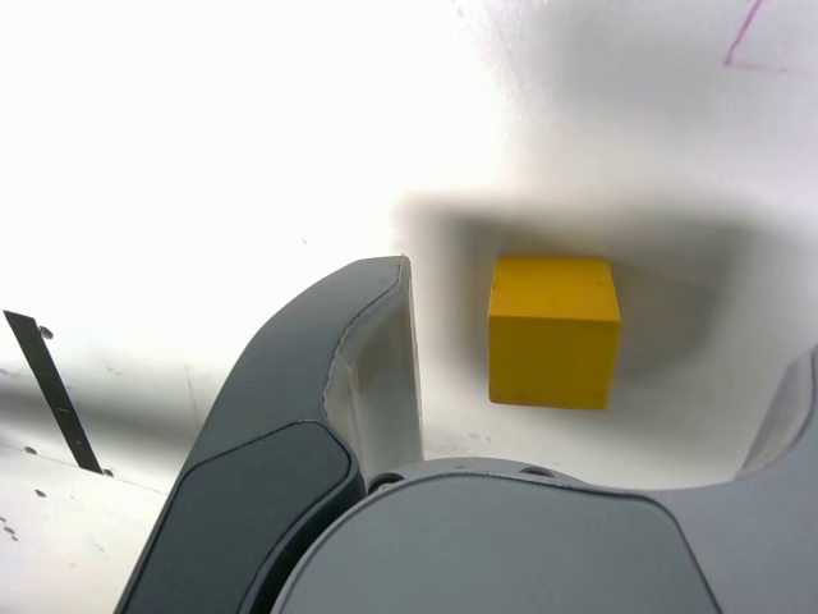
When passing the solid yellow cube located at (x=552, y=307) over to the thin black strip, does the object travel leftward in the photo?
yes
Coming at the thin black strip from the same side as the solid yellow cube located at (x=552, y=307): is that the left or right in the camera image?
right
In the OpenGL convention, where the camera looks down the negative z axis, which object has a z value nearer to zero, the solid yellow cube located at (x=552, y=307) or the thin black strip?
the solid yellow cube
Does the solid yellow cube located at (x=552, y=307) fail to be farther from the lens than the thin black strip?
yes
